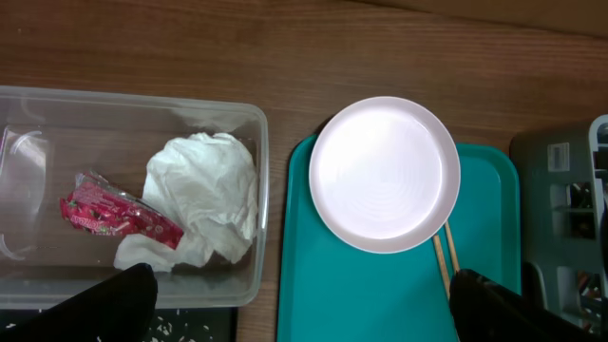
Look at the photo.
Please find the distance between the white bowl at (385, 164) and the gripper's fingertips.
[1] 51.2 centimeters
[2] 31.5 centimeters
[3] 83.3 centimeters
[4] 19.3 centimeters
2
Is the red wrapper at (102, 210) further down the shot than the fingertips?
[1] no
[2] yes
1
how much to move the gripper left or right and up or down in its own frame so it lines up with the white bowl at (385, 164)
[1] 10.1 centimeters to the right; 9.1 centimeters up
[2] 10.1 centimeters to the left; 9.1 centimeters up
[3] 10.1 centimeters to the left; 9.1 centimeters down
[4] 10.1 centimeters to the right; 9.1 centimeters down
4
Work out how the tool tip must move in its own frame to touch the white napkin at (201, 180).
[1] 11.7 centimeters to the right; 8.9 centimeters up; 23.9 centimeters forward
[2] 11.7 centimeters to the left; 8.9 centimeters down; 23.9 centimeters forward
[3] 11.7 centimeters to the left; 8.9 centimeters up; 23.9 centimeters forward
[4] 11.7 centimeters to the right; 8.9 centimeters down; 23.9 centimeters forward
2
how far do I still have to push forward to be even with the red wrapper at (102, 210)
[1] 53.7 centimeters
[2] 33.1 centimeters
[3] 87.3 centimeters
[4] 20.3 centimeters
4
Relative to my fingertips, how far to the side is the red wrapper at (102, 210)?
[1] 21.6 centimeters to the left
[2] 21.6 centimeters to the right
1
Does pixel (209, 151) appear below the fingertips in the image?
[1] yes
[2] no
2
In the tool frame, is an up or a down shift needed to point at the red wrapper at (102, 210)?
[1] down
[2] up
1
